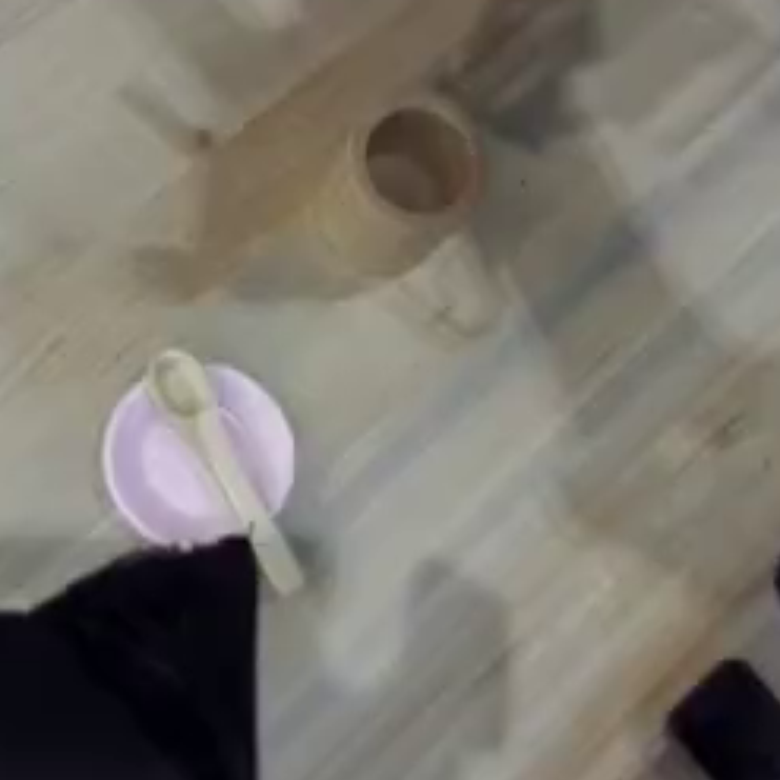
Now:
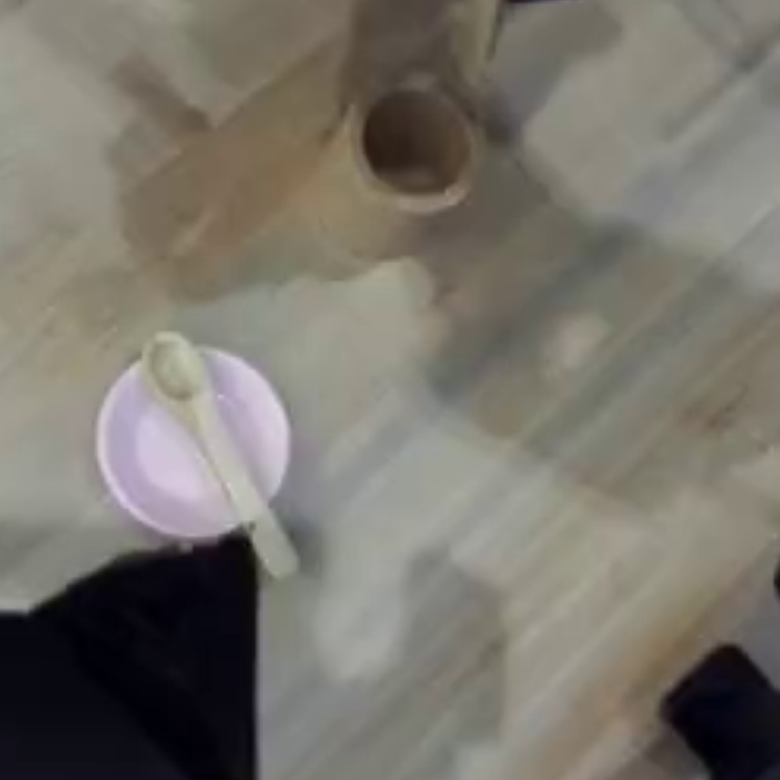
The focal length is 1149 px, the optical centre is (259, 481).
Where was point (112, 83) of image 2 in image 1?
[117, 104]
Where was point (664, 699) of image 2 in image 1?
[671, 713]
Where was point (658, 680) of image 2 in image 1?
[664, 694]
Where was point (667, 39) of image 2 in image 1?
[671, 54]
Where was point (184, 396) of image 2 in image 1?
[190, 412]
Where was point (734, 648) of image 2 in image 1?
[739, 663]
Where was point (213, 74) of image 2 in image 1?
[218, 94]
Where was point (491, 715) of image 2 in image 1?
[497, 728]
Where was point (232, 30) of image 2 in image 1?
[236, 50]
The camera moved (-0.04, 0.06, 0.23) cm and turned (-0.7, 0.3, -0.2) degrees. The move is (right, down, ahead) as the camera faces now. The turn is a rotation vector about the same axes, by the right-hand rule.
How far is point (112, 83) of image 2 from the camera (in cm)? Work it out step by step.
Same point in image 1: (117, 104)
Lens distortion: small
Without the rotation = (117, 104) rotated by (0.7, -0.3, 0.2) degrees = (112, 88)
Disparity in y = 88 - 83 = 5 px, too small to triangulate
Estimated depth ~ 49.1 cm
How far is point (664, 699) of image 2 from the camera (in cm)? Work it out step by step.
Same point in image 1: (671, 713)
Lens distortion: small
Without the rotation = (671, 713) rotated by (0.7, -0.3, 0.2) degrees = (662, 699)
Disparity in x = 662 - 664 = -2 px, too small to triangulate
Estimated depth ~ 50.3 cm
